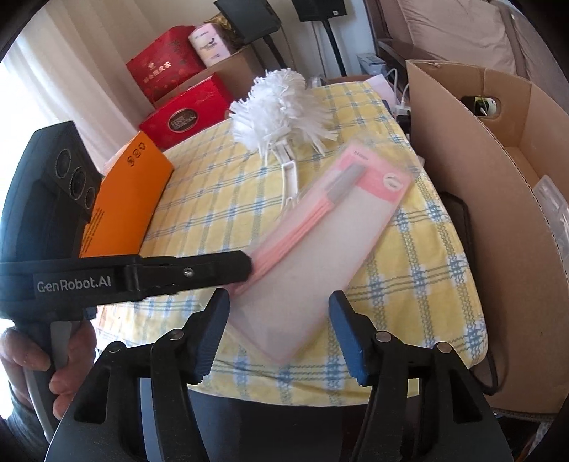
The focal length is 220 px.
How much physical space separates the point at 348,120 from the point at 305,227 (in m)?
0.160

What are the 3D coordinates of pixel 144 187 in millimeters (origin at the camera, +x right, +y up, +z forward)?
(-195, 71, 271)

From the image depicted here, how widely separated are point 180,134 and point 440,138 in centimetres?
73.6

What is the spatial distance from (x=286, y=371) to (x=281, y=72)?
1.064 feet

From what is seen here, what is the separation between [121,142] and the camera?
49.6cm

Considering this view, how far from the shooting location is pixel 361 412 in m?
0.093

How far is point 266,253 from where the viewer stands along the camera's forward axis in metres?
0.153

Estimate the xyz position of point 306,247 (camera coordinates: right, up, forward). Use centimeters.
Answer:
(1.9, -0.8, 15.0)

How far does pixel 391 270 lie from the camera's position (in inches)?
4.94

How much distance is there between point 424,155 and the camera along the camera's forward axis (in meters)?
0.217

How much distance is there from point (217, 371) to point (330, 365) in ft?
0.259

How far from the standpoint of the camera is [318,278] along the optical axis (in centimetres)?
13.9

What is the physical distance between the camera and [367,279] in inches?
5.11

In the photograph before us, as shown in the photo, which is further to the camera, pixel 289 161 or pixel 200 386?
pixel 289 161

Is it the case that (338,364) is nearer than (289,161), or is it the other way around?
(338,364)

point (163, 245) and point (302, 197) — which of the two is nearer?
point (302, 197)

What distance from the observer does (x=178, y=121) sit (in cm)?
59.5

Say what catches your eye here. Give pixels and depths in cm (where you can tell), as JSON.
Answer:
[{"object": "pink-wrapped roll", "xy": [208, 44]}, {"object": "yellow-and-blue checked cloth", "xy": [409, 256], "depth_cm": 12.5}]
